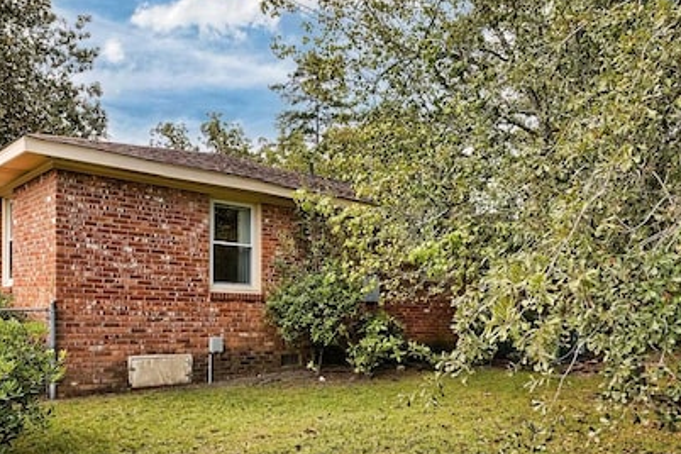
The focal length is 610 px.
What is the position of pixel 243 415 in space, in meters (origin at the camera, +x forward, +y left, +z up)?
(6.88, 1.09, -2.13)

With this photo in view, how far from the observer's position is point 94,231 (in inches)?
339

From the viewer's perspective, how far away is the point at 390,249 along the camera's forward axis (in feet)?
17.1

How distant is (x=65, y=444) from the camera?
5558 mm

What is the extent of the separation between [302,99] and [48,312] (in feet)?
51.5

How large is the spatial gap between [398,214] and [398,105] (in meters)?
2.76

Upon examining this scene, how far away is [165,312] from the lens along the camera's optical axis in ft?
29.9

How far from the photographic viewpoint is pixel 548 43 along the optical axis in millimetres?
4161

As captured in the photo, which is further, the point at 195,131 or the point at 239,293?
the point at 195,131

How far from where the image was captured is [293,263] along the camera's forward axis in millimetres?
10466

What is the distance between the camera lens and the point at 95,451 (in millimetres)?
5381

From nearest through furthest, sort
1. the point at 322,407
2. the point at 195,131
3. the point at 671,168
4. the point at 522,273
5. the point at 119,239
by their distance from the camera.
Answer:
the point at 522,273 → the point at 671,168 → the point at 322,407 → the point at 119,239 → the point at 195,131

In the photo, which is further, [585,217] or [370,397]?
[370,397]

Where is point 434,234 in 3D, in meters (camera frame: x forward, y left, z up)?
(5.22, -0.80, -0.07)

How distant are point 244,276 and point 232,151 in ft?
64.6

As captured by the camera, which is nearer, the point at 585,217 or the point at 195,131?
the point at 585,217

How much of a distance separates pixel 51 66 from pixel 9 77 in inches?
78.9

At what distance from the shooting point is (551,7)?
4.29 m

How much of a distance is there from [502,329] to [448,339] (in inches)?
406

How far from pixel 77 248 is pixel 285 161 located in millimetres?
16183

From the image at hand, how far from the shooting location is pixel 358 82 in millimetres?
9205

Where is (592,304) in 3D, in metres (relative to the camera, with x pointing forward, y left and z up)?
(2.58, -1.07, -0.33)

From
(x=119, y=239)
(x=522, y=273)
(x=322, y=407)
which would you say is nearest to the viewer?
(x=522, y=273)
